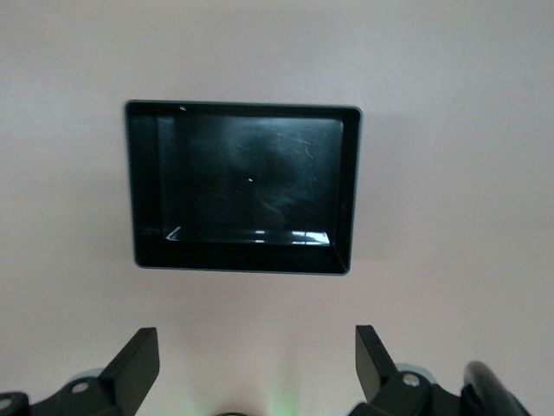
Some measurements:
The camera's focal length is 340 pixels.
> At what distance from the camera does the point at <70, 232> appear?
60.4 centimeters
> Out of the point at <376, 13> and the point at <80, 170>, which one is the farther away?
the point at <80, 170>
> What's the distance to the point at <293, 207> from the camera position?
57.7 centimeters
